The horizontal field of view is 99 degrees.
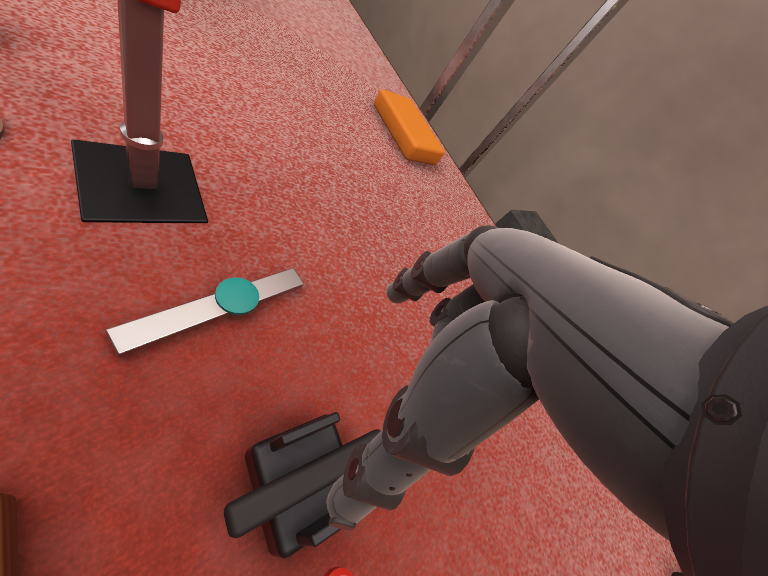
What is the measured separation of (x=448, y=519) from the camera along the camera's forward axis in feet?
1.34

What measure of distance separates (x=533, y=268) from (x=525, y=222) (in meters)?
1.48

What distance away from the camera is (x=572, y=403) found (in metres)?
0.06

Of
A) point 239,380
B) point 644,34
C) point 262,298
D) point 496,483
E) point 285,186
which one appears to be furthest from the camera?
point 644,34

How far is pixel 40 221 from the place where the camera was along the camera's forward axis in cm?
34.7

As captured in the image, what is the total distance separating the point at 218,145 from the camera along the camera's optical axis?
0.53 m

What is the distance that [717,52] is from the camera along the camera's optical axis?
140.0 centimetres

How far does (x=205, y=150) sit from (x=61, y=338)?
336mm

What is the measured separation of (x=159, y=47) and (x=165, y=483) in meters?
0.40

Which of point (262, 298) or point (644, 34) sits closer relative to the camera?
point (262, 298)

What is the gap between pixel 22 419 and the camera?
0.27 meters

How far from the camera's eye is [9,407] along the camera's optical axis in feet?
0.88

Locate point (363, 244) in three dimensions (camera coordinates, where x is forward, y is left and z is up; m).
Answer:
(0.591, 0.037, 0.079)

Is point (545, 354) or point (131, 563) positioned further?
point (131, 563)

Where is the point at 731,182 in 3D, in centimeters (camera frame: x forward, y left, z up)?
(141.3, -150.2, 45.6)

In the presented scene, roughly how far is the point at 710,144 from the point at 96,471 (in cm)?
220.2

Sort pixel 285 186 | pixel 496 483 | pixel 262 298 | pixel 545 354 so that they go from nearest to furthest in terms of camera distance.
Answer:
pixel 545 354 → pixel 262 298 → pixel 496 483 → pixel 285 186

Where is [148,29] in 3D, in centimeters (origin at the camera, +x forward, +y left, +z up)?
(28.6, 20.6, 22.6)

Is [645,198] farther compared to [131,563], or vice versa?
[645,198]

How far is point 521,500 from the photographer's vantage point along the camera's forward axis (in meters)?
0.48

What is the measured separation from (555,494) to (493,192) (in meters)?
2.06

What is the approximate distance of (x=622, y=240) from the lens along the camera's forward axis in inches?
68.27

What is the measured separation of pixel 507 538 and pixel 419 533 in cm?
14.4
